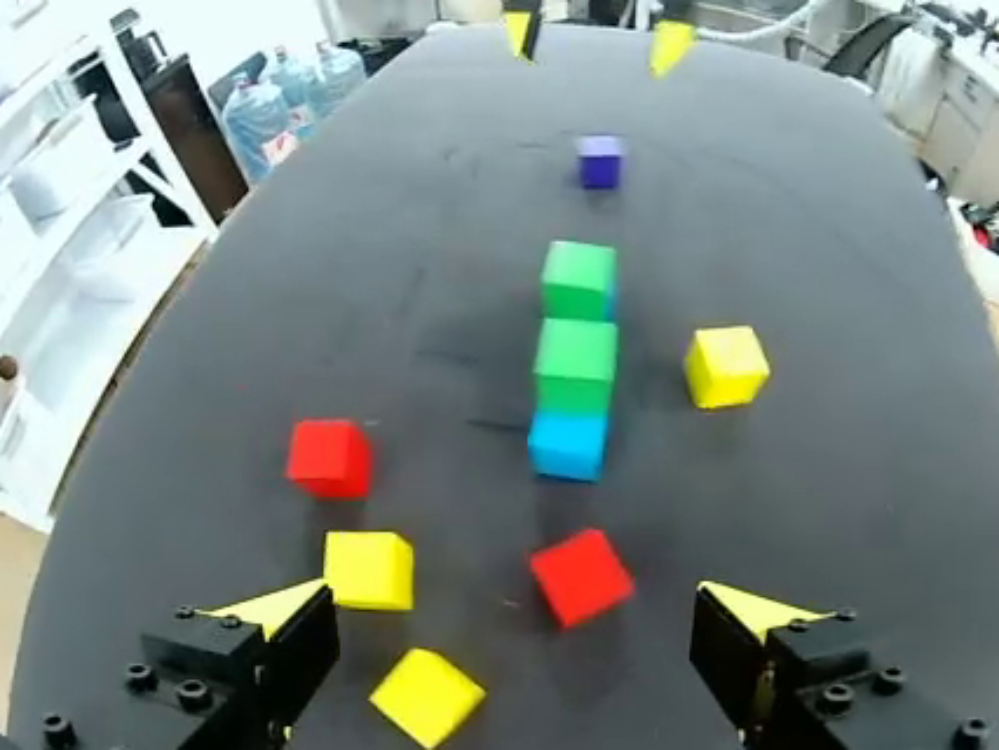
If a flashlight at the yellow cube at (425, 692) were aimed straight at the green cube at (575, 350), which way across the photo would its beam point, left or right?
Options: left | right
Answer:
right
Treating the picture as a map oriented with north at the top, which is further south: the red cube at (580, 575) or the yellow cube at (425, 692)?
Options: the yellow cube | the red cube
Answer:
the yellow cube
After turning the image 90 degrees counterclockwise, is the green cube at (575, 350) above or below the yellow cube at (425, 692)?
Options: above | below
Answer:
above
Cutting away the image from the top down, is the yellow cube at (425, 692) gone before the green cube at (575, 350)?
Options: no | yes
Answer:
no
